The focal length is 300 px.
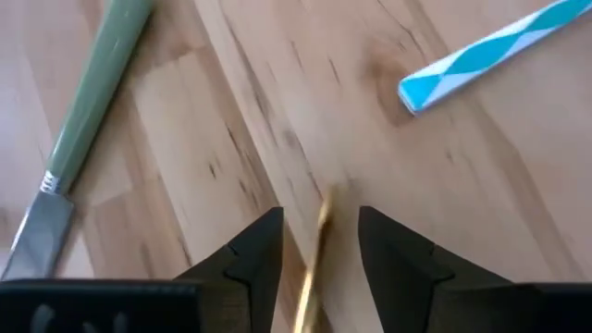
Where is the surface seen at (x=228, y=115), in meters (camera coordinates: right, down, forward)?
(-0.030, -0.024, 0.129)

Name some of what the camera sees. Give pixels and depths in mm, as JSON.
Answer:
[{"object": "teal-striped handle", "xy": [490, 51], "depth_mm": 113}, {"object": "green-handled knife", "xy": [89, 103], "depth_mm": 130}]

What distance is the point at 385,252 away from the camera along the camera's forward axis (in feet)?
0.263

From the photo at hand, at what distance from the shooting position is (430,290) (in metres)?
0.061

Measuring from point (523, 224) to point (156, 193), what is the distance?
14.7 cm

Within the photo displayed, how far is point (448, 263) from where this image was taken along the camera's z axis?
2.56 inches

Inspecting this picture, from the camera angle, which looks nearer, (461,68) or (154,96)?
(461,68)

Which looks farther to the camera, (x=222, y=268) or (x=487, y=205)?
(x=487, y=205)

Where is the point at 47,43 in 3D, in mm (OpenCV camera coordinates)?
(-120, -61, 142)

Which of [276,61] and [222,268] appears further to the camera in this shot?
[276,61]

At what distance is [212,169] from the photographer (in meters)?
0.127

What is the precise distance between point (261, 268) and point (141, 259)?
3.33 inches

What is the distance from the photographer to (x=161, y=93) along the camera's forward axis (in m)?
0.133

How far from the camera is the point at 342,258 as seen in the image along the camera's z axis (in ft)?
0.384

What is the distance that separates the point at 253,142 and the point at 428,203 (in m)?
0.074

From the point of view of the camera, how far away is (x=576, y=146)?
0.114 metres

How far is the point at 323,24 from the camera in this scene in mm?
130

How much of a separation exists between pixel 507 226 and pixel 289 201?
8.4 centimetres
